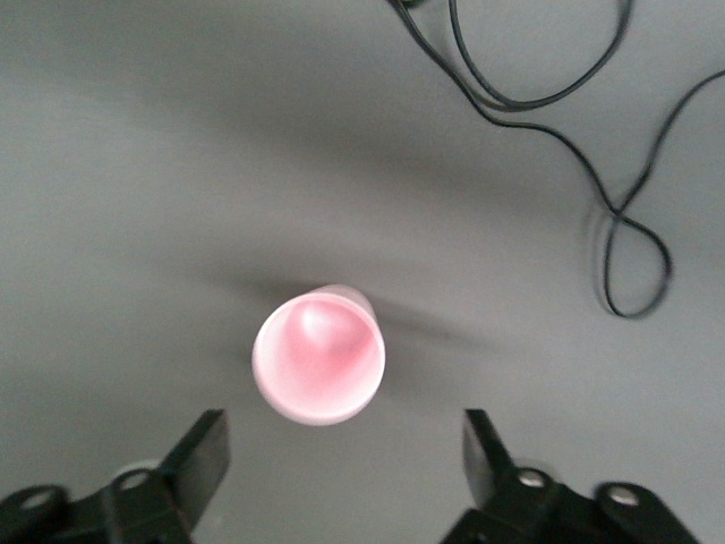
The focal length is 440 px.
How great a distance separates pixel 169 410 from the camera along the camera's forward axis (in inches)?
13.98

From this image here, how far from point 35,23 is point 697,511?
24.60 inches

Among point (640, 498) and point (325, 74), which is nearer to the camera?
point (640, 498)

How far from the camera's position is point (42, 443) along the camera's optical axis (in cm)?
36.6

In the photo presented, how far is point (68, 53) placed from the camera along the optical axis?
31.9 centimetres

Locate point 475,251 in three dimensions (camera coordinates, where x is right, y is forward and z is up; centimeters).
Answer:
(8.1, 32.4, 1.7)

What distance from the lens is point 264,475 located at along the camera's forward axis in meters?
0.359

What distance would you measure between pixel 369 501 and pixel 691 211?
33.0 centimetres

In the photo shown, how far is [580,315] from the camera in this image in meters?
0.327

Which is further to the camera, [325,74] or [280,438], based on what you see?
[280,438]

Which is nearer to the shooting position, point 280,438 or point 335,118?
point 335,118

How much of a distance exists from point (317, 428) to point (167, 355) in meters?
0.134

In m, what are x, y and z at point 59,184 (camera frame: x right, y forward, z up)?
(-0.235, 0.333, 0.069)

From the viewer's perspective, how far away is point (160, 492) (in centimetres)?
10.7

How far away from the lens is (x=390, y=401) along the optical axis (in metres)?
0.345

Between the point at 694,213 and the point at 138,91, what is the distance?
414 mm

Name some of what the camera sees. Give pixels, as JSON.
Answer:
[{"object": "pink cup", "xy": [318, 356]}]

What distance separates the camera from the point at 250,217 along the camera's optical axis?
0.329 m
